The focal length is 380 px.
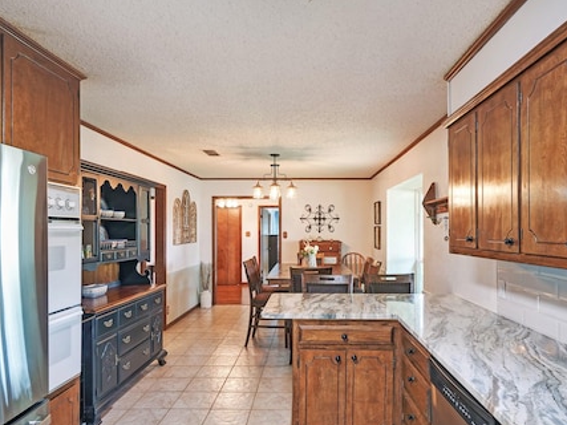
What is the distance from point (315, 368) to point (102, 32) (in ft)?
7.21

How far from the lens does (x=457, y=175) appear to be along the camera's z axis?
7.02ft

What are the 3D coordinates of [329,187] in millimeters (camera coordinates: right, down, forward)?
(884, -439, 6951)

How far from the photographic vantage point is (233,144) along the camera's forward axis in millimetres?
4341

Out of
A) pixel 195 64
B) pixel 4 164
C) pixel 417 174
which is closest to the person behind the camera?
pixel 4 164

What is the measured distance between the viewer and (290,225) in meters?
7.01

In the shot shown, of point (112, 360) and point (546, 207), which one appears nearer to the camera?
point (546, 207)

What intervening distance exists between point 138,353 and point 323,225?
4144mm

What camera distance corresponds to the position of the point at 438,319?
2156 mm

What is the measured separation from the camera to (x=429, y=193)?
3.44 meters

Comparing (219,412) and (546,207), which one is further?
(219,412)

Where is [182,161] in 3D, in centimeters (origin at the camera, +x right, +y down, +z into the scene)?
(-138, -70, 546)

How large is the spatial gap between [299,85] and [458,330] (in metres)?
1.84

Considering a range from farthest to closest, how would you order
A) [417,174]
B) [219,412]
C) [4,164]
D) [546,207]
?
[417,174], [219,412], [4,164], [546,207]

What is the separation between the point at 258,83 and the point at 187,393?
264cm

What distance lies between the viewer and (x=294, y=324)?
2.36 meters

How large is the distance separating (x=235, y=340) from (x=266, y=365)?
3.37ft

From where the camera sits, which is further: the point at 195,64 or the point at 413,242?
the point at 413,242

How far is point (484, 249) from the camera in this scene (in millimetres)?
1775

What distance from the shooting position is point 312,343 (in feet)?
7.55

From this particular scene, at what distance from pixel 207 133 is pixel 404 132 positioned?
6.48ft

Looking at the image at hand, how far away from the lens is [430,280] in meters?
3.61

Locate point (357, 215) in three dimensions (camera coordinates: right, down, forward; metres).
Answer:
(1.40, 0.07, 6.89)
